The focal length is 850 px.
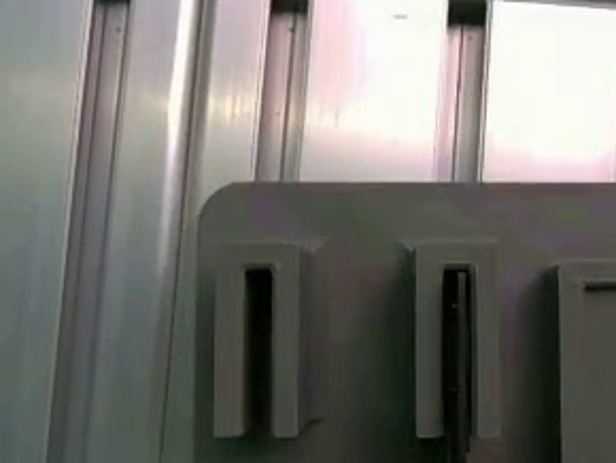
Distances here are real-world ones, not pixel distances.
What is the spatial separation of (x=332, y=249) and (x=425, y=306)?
28 millimetres

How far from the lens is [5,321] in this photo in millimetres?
184

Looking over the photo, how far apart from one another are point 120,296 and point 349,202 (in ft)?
0.175

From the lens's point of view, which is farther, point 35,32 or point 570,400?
point 35,32

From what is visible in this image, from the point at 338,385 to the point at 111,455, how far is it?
51 mm

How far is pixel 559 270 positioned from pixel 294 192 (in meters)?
0.056

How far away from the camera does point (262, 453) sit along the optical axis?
0.569ft

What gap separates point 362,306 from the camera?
0.173m

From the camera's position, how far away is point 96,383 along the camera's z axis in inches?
7.20

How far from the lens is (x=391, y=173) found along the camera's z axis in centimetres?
18.1

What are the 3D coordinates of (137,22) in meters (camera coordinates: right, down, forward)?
(-0.037, -0.046, 0.188)

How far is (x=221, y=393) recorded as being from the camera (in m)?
0.152

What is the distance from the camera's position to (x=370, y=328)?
173 mm

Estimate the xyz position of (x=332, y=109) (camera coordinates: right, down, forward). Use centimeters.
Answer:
(0.6, -2.6, 18.3)

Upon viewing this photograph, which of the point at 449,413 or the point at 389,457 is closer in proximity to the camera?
the point at 449,413

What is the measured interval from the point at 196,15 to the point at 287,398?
0.087m

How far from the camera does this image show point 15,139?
18.8 centimetres

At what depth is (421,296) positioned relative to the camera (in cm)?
15.2

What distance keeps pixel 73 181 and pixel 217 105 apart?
35mm

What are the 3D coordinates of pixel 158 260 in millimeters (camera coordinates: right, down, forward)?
(-32, 6, 184)
